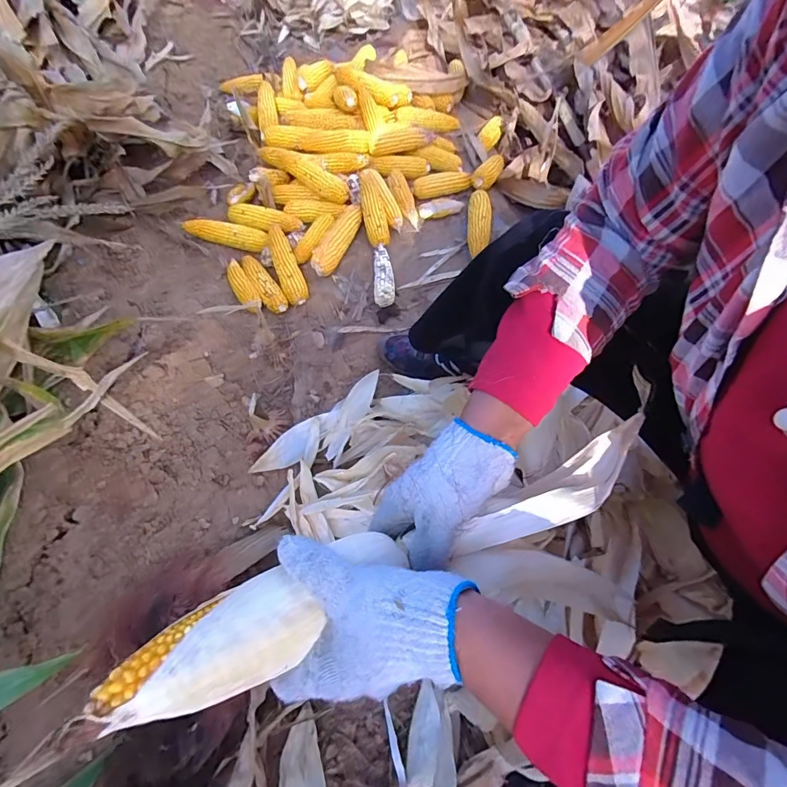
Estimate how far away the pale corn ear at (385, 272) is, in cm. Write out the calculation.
Edges: (383, 244), (383, 308)
Physical span ≈ 14.4 cm
Apparent span = 308 - 244 = 64 px
Focal length ≈ 440 px
Depth = focal length * physical span / apparent span = 440 * 14.4 / 64 = 99.0 cm
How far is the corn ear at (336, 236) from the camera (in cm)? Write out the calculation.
Edges: (360, 208), (316, 272)
Physical span ≈ 18.2 cm
Apparent span = sqrt((360 - 316)^2 + (272 - 208)^2) = 78 px
Depth = focal length * physical span / apparent span = 440 * 18.2 / 78 = 102.7 cm
